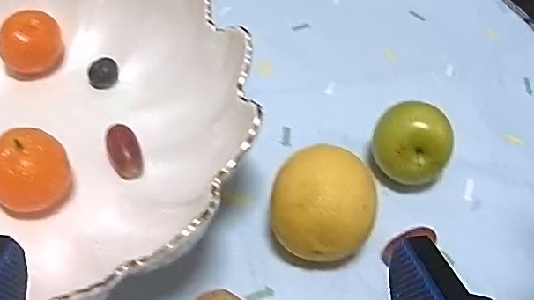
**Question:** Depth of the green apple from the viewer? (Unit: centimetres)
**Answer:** 28.0 cm.

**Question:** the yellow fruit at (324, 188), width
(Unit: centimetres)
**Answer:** 5.1 cm.

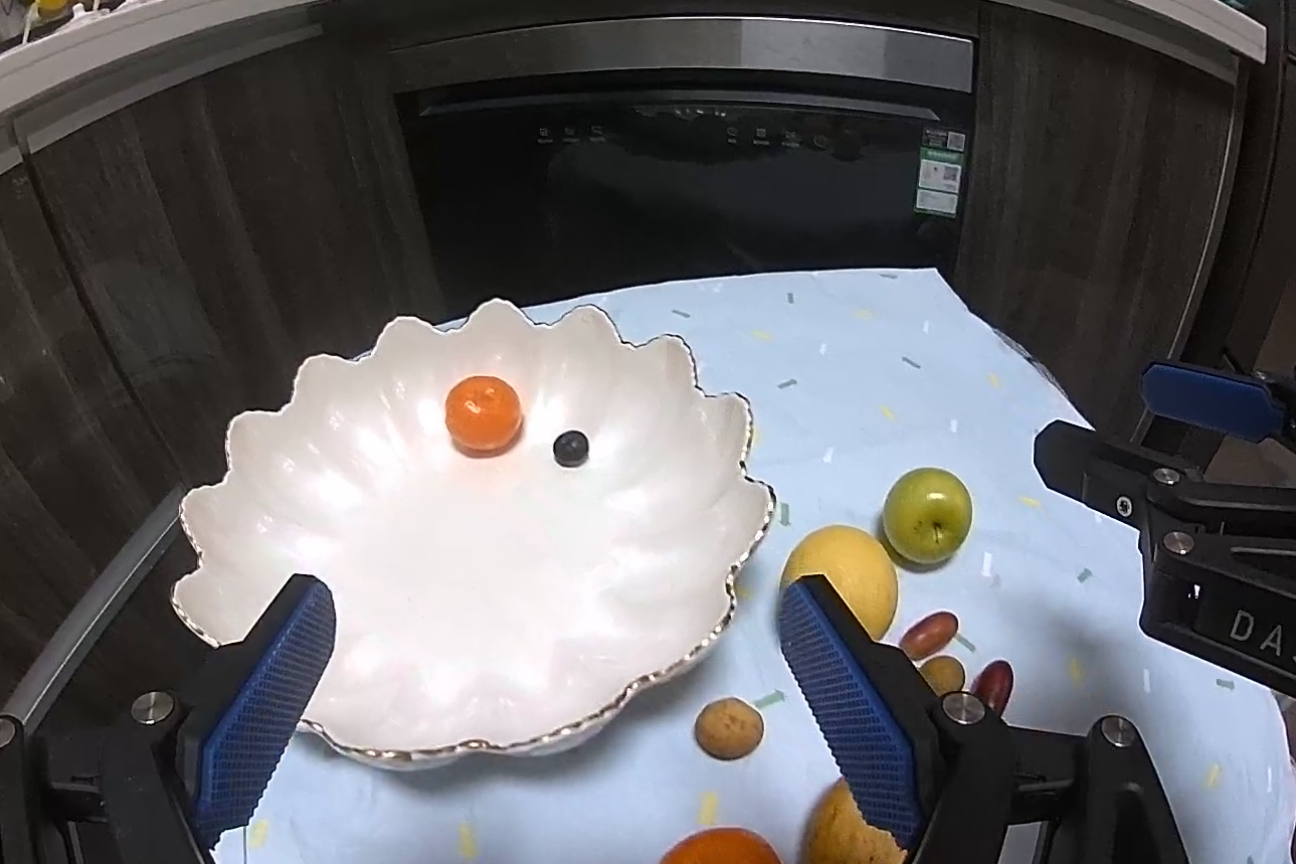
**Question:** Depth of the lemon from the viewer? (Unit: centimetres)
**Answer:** 23.3 cm.

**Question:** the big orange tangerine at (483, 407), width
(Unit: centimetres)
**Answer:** 4.5 cm.

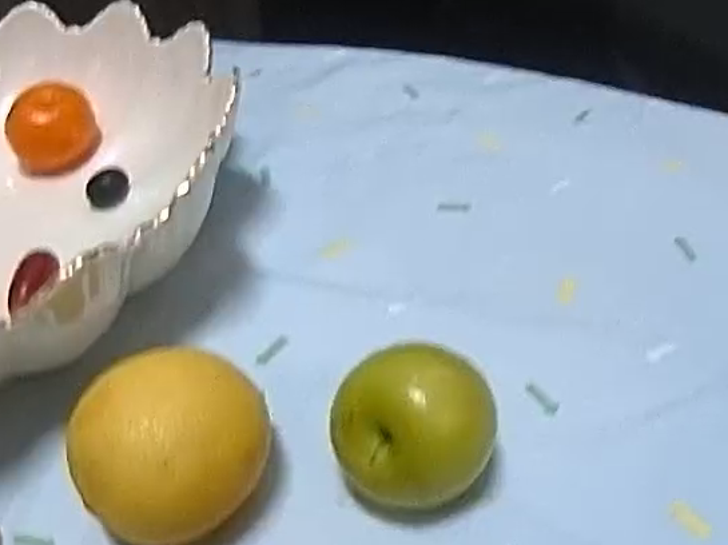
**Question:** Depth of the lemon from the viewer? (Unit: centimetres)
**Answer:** 20.8 cm.

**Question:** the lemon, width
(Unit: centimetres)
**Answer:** 5.7 cm.

